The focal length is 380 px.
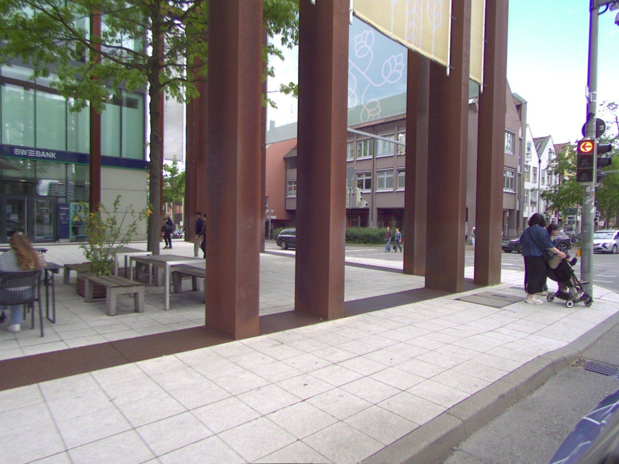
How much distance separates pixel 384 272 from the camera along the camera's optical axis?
11193 mm

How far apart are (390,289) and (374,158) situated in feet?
112

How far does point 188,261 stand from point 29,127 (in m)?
18.1

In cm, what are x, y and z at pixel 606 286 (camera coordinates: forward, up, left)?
(965, -125, -709)

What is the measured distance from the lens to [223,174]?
4732mm

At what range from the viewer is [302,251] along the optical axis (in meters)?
6.08

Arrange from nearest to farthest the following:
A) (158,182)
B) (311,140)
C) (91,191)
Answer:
(311,140) → (158,182) → (91,191)

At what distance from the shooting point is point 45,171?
756 inches

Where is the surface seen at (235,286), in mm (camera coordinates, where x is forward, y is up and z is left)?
(8390, -1156, 1625)

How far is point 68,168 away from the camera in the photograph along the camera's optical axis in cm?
1988

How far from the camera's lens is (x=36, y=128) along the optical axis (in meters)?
18.7

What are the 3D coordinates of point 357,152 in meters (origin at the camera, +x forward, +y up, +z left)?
(43.03, 8.53, -5.29)

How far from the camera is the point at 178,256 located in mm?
6789

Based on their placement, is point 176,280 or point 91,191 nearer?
point 176,280

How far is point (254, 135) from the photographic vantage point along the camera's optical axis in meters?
4.62

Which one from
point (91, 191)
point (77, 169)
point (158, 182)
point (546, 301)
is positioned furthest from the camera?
point (77, 169)

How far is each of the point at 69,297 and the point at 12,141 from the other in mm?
16059

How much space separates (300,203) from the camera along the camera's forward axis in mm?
6096

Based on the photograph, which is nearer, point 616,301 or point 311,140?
point 311,140

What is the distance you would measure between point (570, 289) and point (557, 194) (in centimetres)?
3620

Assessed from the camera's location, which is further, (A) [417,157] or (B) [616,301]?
(A) [417,157]

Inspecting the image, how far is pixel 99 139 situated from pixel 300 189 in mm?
18613

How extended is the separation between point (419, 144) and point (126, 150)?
17.2m
